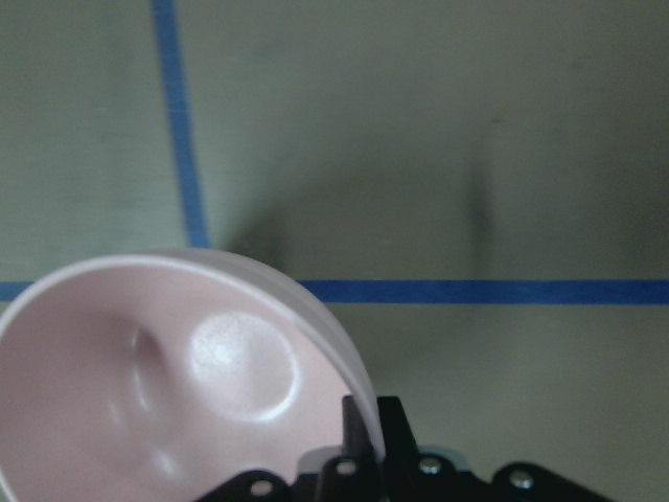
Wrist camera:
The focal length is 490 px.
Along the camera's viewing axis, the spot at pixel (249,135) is 19.5 cm out.
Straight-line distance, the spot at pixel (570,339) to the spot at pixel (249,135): 15.2 cm.
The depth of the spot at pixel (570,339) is 19.3 cm.
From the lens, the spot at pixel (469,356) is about 20.1 cm away.
